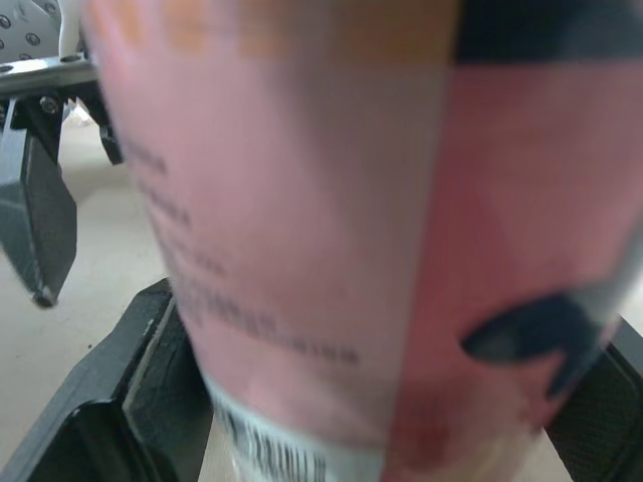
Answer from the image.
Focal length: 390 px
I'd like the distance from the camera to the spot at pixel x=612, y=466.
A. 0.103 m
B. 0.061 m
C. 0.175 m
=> B
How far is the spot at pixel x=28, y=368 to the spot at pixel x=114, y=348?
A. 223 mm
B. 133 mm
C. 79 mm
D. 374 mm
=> C
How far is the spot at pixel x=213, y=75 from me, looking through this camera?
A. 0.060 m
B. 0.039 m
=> B
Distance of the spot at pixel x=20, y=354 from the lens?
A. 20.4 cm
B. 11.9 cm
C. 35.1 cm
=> B
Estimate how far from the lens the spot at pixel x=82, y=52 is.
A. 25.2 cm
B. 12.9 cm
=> B
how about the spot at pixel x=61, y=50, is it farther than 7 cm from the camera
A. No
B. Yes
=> B
